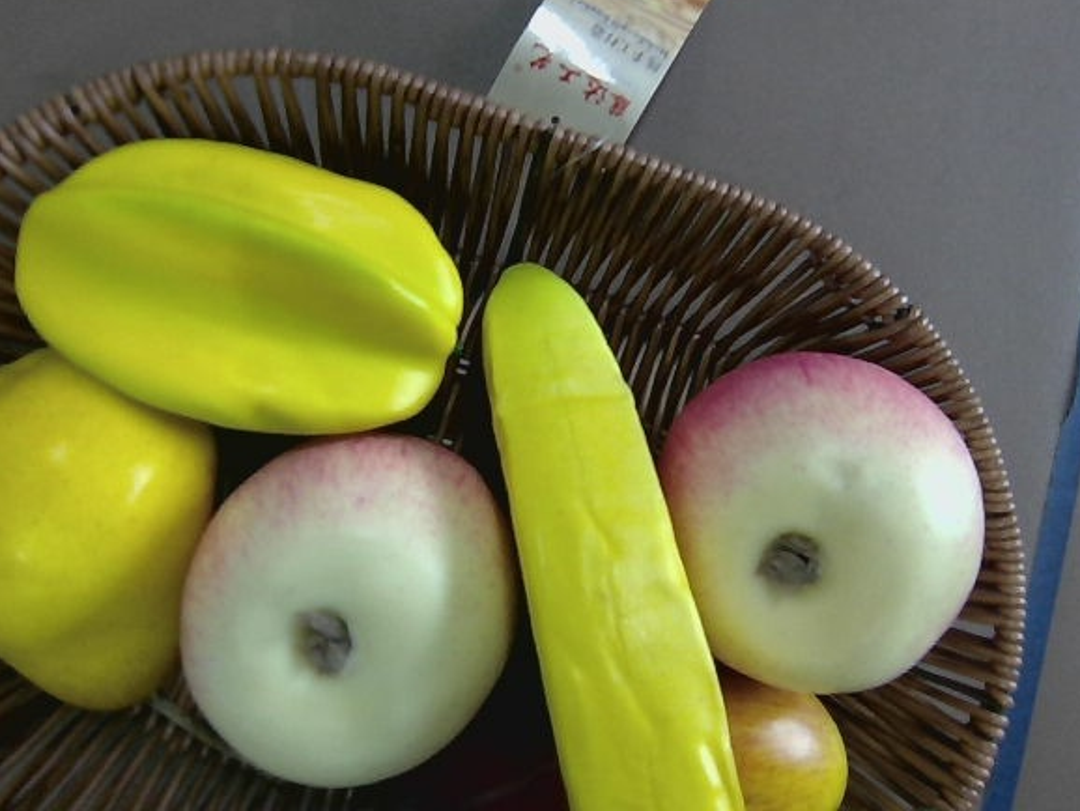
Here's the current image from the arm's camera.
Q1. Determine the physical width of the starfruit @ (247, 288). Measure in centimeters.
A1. 6.8 cm.

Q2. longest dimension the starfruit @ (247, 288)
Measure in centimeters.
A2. 10.0 cm.

